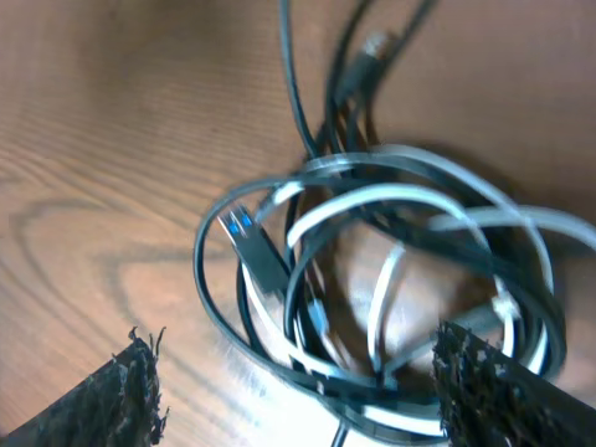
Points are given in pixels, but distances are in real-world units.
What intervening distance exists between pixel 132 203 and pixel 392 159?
0.17m

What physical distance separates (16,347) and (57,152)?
14.9 cm

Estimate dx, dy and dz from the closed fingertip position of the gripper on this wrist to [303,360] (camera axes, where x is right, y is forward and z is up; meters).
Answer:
(0.006, 0.087, -0.027)

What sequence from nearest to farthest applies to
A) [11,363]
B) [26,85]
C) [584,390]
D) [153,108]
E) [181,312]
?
[584,390] < [181,312] < [153,108] < [11,363] < [26,85]

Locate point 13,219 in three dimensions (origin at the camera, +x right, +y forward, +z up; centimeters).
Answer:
(-22.7, 31.0, 0.3)

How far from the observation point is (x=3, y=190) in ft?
1.05

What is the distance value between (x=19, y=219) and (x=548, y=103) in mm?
353

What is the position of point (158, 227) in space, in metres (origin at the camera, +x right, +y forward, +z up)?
(-0.086, 0.245, -0.003)

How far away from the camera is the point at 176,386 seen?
22.7 centimetres

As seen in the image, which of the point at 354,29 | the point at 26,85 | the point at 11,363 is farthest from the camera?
the point at 26,85

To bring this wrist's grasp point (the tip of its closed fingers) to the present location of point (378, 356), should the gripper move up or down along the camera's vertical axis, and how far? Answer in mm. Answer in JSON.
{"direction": "down", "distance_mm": 26}

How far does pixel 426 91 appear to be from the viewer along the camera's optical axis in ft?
0.61

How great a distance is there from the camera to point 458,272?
17.3 cm

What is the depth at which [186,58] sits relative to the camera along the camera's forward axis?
0.25 meters

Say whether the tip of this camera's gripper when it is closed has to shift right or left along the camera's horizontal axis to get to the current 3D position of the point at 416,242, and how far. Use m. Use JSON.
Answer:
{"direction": "right", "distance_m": 0.053}

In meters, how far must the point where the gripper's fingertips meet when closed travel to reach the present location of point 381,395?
0.10

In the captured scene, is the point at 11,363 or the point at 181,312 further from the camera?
the point at 11,363

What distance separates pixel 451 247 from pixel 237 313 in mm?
114

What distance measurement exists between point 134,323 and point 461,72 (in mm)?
226

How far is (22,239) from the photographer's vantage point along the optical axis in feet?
0.99

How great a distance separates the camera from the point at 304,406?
0.20 metres

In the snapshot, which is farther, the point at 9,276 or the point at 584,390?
the point at 9,276

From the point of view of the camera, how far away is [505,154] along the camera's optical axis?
0.560 feet

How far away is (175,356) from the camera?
0.23m

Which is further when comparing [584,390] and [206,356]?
[206,356]

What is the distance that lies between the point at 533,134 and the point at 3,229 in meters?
0.37

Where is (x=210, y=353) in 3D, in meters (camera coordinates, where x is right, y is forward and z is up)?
(-0.048, 0.220, -0.072)
